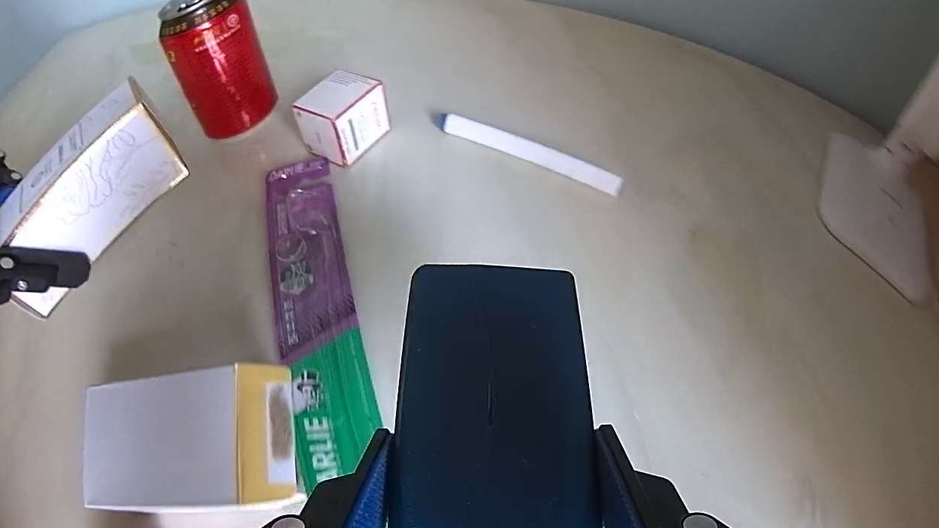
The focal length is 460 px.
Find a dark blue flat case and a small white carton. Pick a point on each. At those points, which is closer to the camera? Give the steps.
Dark blue flat case: at (493, 414), depth ≈ 11.4 cm
Small white carton: at (342, 118), depth ≈ 23.3 cm
Comparison: 11.4 < 23.3
Answer: dark blue flat case
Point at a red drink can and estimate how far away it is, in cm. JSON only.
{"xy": [219, 61], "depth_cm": 22.1}
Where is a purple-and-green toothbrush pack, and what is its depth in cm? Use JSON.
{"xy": [313, 301], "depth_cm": 21.5}
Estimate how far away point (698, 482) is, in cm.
18.6
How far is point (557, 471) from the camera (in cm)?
10.6
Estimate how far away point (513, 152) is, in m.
0.27
